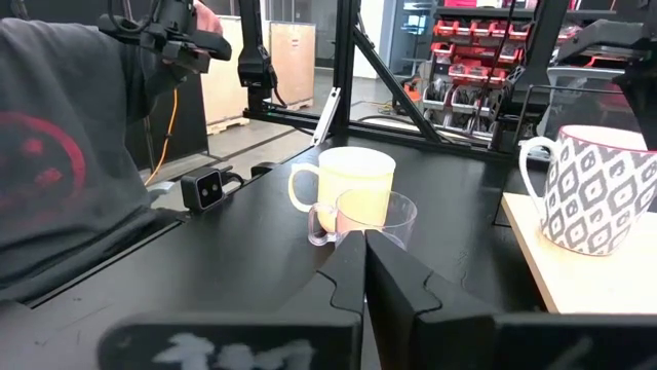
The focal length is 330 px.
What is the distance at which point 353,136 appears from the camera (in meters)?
0.767

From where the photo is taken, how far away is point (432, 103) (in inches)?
88.00

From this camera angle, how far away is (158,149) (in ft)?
7.873

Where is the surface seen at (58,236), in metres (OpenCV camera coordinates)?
(-0.374, 0.070, 0.451)

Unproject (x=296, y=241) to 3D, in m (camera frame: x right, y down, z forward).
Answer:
(-0.039, 0.063, 0.384)

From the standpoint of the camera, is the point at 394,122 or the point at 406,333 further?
the point at 394,122

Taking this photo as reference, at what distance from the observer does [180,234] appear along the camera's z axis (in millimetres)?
383

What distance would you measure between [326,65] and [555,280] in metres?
3.950

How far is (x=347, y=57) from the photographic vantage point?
2.345ft

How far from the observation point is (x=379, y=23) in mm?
4270

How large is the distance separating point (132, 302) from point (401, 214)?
25.4 centimetres

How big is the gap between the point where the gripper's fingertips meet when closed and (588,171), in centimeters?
25.6

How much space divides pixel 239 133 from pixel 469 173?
10.141 feet

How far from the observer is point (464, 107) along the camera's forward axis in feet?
6.946

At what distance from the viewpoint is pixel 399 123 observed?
2.662 ft

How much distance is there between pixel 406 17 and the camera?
412.0cm

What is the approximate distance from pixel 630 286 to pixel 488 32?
2.134 m

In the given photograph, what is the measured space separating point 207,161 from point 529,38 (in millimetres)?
2463

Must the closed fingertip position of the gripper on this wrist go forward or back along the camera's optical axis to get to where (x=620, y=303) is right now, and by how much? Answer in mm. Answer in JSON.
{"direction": "forward", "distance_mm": 138}

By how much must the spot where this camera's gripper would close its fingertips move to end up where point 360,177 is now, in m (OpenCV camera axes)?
(0.021, -0.028, 0.239)

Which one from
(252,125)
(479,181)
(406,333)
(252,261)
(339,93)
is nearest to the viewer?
(406,333)

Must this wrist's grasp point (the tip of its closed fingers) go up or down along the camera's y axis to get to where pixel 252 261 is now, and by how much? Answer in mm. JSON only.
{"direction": "down", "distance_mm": 60}

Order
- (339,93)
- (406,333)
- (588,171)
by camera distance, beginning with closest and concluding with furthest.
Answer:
(406,333) < (588,171) < (339,93)

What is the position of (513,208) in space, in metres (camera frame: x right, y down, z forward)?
(0.213, 0.025, 0.383)

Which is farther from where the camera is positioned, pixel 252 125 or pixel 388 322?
pixel 252 125

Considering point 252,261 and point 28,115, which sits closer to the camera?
point 252,261
